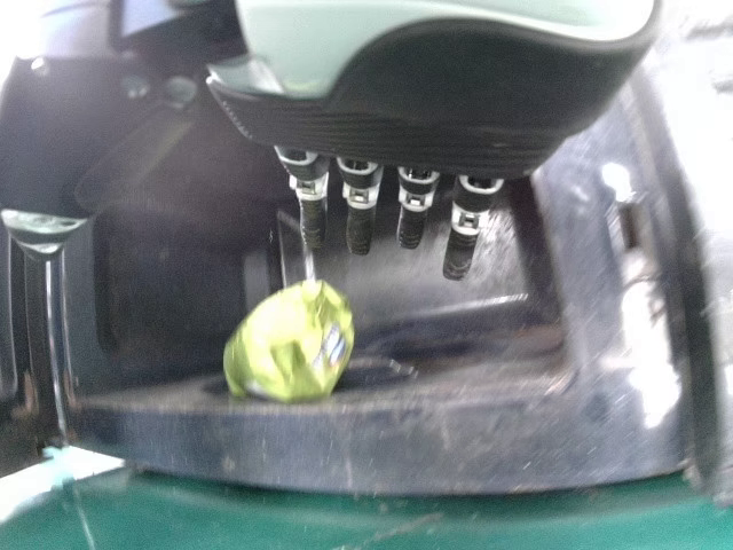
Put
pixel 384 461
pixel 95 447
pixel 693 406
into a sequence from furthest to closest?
pixel 95 447
pixel 384 461
pixel 693 406

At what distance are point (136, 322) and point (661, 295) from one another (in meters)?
0.33

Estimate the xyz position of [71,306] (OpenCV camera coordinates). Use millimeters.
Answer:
(-220, 25, 238)

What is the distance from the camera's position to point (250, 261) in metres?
0.45

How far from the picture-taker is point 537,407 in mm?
132

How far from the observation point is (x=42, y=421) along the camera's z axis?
0.20m

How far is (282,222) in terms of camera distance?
496mm

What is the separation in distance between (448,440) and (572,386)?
4.7 cm

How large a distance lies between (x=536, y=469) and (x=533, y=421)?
17 millimetres

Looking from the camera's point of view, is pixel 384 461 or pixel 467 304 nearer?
pixel 384 461

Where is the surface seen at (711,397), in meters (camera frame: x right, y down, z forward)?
(0.089, 0.037, 0.099)

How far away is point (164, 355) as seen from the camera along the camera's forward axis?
309mm

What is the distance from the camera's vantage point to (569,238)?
0.13 metres

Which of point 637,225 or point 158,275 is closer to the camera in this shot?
point 637,225

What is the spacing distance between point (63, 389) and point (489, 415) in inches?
10.32

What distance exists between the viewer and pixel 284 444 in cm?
16.8

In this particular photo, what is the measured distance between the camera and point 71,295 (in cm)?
24.0

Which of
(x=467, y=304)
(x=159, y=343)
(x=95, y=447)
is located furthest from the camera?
(x=467, y=304)

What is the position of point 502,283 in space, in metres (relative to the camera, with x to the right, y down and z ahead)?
(0.106, 0.015, 0.429)

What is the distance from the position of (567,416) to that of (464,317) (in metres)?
0.31

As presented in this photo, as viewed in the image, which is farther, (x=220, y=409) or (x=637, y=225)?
(x=220, y=409)

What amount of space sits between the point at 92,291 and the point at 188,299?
0.329 ft

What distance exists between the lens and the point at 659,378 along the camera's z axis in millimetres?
116
